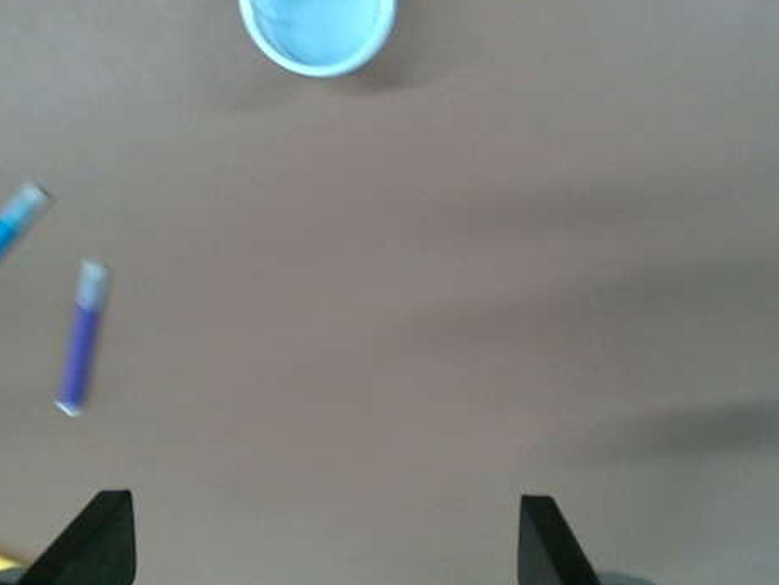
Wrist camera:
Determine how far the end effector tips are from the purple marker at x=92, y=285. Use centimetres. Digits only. 42.6
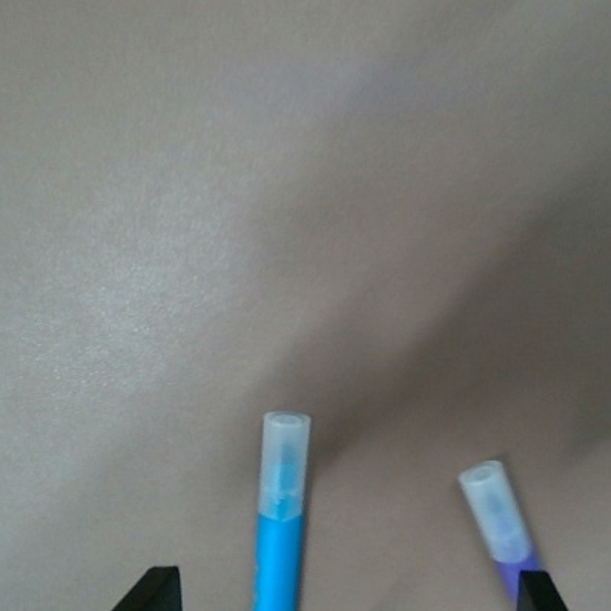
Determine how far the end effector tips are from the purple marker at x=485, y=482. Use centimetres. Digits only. 6.9
